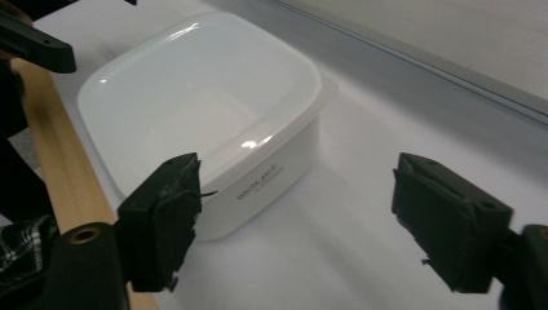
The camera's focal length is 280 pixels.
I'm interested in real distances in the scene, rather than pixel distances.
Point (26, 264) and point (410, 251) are 28.3 centimetres apart.
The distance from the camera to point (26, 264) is 22.4 centimetres.
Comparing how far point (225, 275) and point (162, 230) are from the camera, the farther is point (225, 275).
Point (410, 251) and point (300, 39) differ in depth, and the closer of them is point (410, 251).
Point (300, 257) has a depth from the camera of 15.6 centimetres.
